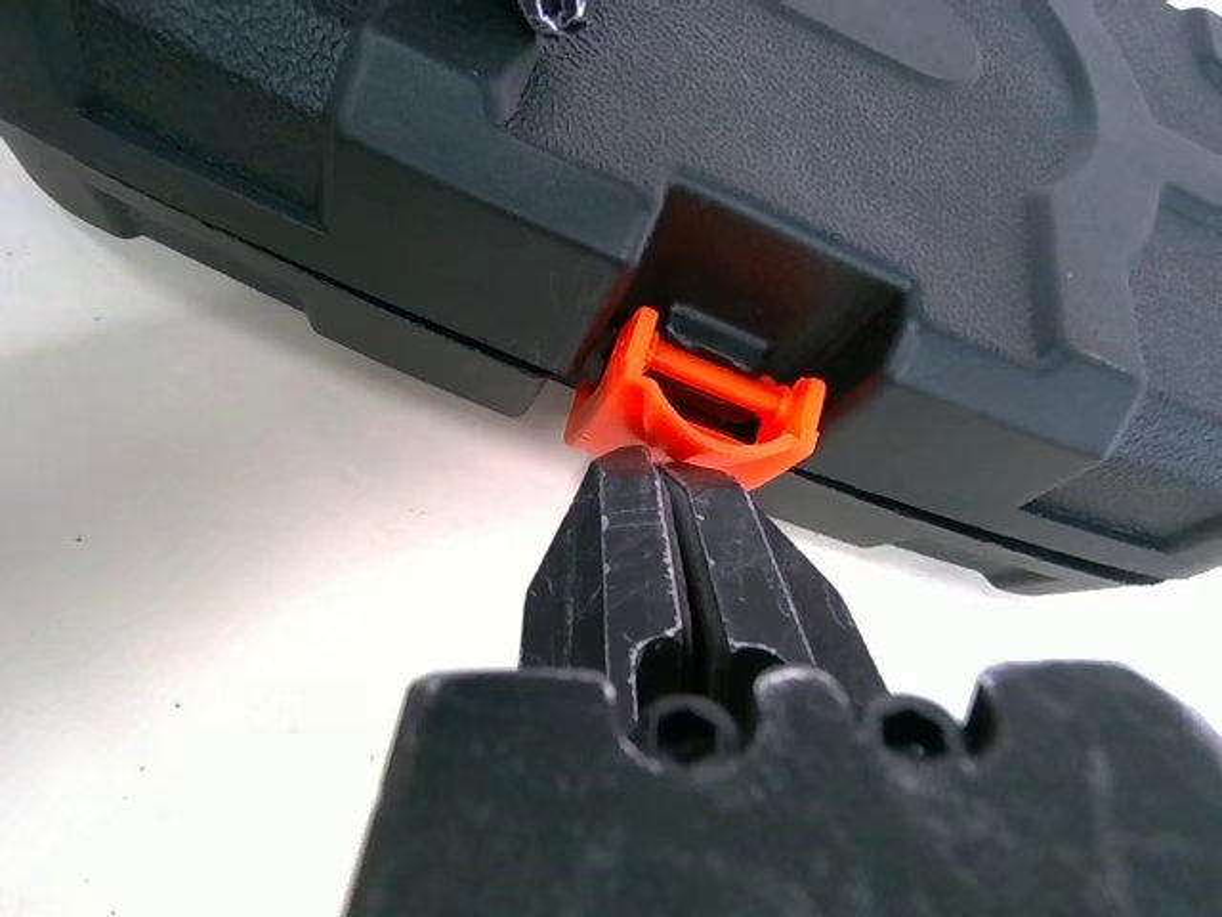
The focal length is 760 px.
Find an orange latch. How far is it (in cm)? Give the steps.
Pixel: (621, 411)
Endpoints: (603, 373), (805, 460)
Apparent size = √((805 - 603)² + (460 - 373)²) = 220 px
True size ≈ 2.8 cm
Distance from the camera = focal length × true size / apparent size = 760 × 2.8 / 220 = 9.7 cm
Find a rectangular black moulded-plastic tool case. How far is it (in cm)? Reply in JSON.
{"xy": [944, 209], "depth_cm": 10.2}
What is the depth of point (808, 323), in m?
0.100
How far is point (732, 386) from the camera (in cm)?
9.9
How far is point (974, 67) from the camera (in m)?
0.117
